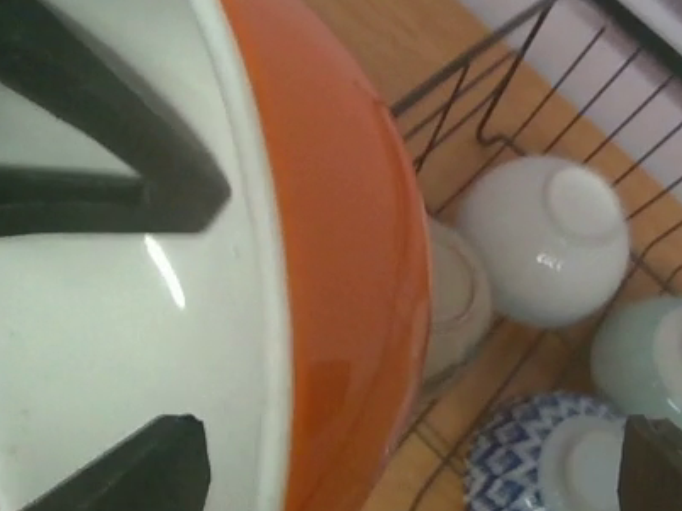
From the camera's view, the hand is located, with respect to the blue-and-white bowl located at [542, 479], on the left.
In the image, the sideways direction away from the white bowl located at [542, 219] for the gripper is left.
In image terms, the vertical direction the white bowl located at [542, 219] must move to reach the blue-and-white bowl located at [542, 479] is down.
